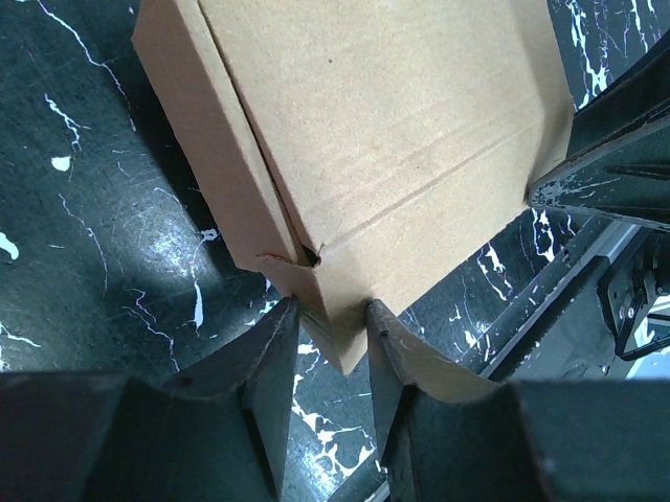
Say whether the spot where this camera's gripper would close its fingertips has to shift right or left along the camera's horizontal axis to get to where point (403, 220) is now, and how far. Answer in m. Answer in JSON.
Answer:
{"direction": "right", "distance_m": 0.026}

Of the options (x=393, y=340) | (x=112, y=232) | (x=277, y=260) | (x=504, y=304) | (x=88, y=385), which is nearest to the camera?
(x=88, y=385)

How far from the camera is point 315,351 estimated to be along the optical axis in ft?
0.665

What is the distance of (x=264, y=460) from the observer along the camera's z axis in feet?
0.296

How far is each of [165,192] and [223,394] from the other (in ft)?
0.399

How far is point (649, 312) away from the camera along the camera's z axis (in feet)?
1.293

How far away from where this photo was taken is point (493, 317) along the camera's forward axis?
0.278 meters

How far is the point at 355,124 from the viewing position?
13.0 cm

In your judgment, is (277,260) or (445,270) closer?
(277,260)

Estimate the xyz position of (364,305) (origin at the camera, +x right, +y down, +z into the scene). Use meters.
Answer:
(0.010, 0.018, 0.144)

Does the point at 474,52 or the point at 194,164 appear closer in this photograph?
the point at 194,164

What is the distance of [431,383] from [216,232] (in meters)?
0.126

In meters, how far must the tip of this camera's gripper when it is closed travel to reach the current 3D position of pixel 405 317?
0.096

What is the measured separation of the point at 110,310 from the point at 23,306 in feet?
0.087

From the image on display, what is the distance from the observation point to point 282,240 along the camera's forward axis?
12.3 cm

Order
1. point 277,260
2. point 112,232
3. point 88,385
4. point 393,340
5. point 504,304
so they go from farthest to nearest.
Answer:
point 504,304 > point 112,232 > point 277,260 > point 393,340 > point 88,385

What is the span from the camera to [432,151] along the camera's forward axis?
0.153m

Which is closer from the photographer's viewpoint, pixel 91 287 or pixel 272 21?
pixel 272 21

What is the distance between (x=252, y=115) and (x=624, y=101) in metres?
0.196

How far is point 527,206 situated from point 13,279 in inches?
8.63

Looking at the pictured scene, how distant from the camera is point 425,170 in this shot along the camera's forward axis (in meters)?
0.151

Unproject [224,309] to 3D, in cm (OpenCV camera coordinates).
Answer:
(-4.9, 2.4, 17.7)

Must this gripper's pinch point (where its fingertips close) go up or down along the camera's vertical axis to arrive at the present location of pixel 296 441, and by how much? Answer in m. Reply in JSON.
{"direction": "down", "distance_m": 0.073}

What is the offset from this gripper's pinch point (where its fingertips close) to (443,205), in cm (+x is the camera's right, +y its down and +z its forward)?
(4.4, -3.9, 1.1)

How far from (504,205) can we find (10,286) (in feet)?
0.651

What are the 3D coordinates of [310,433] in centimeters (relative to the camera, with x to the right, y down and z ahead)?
(-1.3, 8.9, 20.3)

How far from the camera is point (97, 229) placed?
0.492 feet
